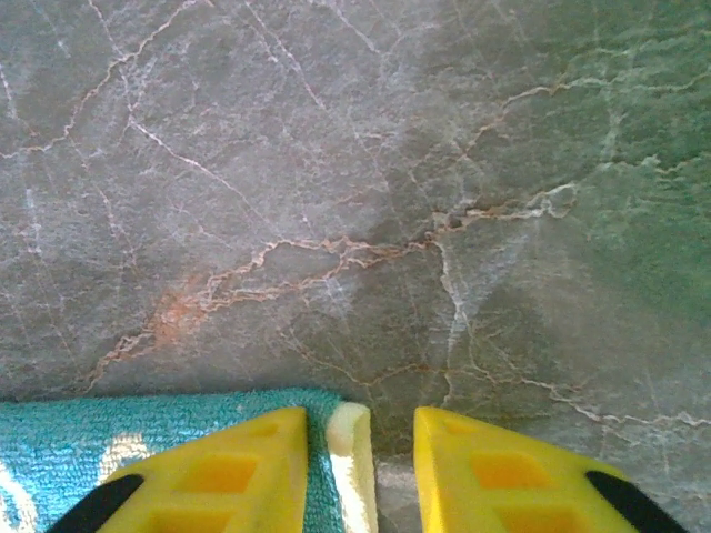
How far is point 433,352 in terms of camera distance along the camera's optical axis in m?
0.090

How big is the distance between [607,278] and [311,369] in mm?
62

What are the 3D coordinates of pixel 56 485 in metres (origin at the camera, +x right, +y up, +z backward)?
(-0.072, -0.053, -0.102)

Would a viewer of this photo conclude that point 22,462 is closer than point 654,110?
No

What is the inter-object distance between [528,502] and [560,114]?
0.065 meters

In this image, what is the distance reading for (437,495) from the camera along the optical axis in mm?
69

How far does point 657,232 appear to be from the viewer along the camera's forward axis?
7.9 centimetres

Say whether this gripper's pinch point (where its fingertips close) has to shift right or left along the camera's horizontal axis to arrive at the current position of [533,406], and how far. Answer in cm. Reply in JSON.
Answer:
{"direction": "right", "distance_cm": 3.5}

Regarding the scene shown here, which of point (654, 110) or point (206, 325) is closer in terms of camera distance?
point (654, 110)

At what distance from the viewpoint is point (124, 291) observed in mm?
101

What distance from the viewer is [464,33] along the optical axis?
80 millimetres

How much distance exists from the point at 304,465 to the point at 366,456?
1.4 cm

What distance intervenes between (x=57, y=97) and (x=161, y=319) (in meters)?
0.055

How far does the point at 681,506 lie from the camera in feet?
0.281

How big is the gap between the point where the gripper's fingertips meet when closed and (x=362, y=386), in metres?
0.008

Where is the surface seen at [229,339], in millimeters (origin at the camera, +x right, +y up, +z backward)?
(-29, -17, -98)

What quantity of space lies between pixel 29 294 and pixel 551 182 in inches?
4.80

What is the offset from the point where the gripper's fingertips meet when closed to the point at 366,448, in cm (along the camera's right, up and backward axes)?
(0.1, -0.5, 0.0)

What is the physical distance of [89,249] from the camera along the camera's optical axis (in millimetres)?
101

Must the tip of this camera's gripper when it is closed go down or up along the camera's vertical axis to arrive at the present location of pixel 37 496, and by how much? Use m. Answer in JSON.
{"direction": "down", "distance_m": 0.021}

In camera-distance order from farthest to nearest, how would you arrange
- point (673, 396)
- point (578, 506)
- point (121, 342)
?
1. point (121, 342)
2. point (673, 396)
3. point (578, 506)

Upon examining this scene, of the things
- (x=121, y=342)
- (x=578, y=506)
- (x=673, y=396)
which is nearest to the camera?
(x=578, y=506)

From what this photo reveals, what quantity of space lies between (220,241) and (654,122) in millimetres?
87

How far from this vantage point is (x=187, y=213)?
9.5cm

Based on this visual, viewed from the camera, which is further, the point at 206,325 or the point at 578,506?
the point at 206,325

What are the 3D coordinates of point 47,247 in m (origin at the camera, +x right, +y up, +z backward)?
(-0.075, 0.004, -0.103)

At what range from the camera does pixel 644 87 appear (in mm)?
76
